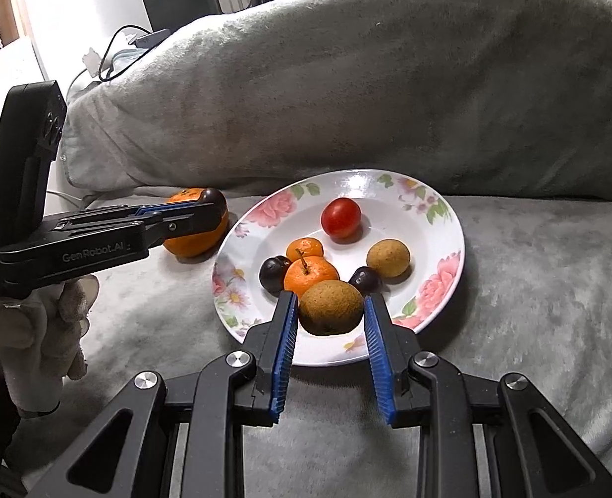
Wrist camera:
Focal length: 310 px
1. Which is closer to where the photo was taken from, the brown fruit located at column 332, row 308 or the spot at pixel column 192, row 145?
the brown fruit located at column 332, row 308
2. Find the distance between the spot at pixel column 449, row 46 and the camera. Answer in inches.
about 6.5 inches
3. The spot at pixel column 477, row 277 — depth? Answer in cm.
about 18.7 centimeters
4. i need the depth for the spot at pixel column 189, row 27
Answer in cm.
about 24.0 centimeters
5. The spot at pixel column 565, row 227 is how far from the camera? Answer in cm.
about 18.2 centimeters
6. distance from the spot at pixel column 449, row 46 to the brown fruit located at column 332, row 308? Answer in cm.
about 19.6 centimeters
